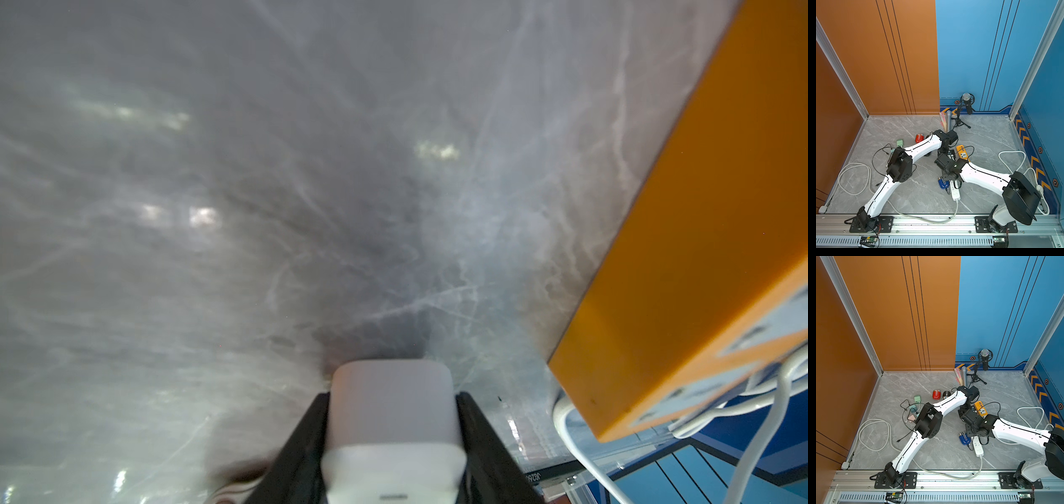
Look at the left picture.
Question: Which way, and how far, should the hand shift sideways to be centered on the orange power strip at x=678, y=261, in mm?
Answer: right by 68 mm

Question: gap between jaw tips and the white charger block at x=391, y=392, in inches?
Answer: 0.7 in

